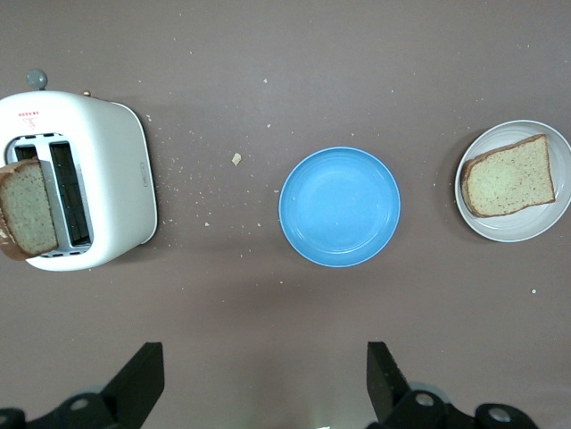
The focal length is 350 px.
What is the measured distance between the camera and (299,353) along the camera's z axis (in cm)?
63.7

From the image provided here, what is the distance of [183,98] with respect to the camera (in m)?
0.551

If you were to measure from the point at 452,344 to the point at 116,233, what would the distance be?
600mm

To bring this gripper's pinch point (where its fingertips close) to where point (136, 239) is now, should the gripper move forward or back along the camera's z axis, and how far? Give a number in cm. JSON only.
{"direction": "forward", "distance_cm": 34.5}

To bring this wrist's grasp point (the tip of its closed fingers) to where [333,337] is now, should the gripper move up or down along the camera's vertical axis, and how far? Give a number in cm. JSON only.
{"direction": "down", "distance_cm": 15.5}

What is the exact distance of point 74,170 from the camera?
454mm

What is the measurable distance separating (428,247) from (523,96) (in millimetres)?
286

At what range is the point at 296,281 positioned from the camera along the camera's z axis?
2.003 feet

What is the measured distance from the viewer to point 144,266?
603mm

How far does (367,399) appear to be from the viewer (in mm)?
656

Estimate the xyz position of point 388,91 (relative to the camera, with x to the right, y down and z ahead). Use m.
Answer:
(0.160, -0.203, 0.552)

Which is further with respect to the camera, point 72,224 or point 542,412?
point 542,412

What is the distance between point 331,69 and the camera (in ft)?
1.787

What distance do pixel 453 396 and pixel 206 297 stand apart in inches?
19.90

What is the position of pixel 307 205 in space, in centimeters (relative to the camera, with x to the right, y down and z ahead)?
(3.1, -2.2, 57.9)

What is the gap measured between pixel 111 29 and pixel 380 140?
0.458 metres

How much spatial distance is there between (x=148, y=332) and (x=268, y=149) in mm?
393

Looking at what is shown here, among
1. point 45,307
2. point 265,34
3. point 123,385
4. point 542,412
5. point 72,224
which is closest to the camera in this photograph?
point 123,385

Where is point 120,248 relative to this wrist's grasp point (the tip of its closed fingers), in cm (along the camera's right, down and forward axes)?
(-21.6, -2.1, 30.0)

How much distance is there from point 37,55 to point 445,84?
25.47 inches

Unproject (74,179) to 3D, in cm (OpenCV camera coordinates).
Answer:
(-28.3, -5.2, 45.3)

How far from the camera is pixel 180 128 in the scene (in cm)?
56.0

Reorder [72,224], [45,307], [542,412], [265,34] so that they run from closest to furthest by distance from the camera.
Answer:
[72,224], [265,34], [45,307], [542,412]

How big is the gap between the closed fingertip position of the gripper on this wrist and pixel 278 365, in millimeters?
522

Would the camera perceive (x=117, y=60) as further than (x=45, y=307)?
No

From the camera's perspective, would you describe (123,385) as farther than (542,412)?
No

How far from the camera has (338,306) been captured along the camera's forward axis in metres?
0.620
